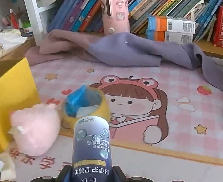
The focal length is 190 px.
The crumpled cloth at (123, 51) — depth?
~50.9 cm
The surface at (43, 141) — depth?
~26.9 cm
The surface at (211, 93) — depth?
~41.4 cm
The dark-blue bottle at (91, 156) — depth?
~12.5 cm
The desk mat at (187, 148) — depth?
~29.1 cm
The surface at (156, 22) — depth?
~53.6 cm
